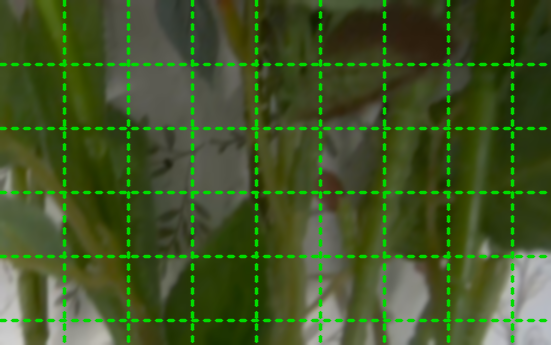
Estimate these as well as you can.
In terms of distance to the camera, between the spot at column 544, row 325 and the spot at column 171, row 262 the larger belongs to the spot at column 544, row 325.
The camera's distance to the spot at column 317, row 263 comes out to 130 mm.
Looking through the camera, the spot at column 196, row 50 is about 119 mm away.
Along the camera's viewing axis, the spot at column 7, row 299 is 109 mm out.
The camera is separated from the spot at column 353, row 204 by 131 mm.
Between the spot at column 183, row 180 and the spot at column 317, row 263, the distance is 44 mm.
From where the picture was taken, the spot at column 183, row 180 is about 120 mm away.
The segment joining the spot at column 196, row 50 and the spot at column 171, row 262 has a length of 55 mm.
